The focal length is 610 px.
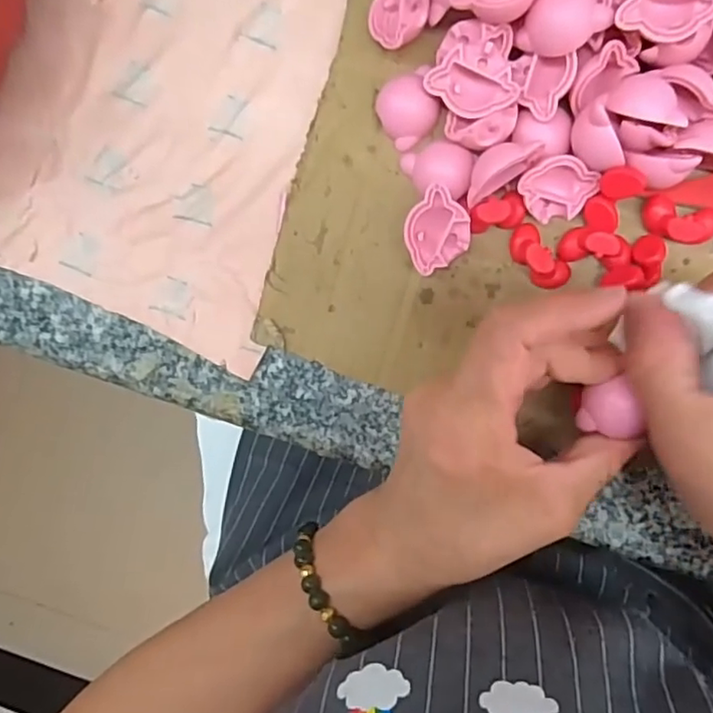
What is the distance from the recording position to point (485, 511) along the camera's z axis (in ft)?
0.707

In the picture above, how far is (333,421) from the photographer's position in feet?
0.952

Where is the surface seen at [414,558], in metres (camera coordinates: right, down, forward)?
(0.023, 0.080, 0.240)

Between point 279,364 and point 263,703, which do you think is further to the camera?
point 279,364

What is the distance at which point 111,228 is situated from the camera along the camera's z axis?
302mm

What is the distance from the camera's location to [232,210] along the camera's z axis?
0.293m

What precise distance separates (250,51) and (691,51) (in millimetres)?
194

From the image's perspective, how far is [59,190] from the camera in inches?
12.03

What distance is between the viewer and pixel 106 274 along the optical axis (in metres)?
0.303

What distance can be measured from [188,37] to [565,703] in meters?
0.319

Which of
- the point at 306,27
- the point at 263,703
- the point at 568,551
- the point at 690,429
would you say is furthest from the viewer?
the point at 568,551

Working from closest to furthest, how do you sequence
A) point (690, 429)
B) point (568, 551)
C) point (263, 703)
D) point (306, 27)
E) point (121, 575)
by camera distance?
point (690, 429) → point (263, 703) → point (306, 27) → point (568, 551) → point (121, 575)

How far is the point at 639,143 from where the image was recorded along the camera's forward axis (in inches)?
9.45

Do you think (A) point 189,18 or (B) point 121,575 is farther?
(B) point 121,575

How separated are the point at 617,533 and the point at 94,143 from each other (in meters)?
0.309

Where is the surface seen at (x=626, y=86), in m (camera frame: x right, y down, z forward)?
(0.109, -0.109, 0.237)

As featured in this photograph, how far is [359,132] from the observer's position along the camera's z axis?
0.278 metres

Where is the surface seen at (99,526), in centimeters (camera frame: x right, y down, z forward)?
(-79.5, 52.8, 194.9)

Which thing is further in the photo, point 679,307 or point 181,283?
point 181,283

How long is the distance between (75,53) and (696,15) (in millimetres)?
276

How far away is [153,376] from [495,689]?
8.02 inches

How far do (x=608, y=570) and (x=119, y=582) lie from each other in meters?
1.942

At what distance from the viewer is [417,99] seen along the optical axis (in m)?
0.264
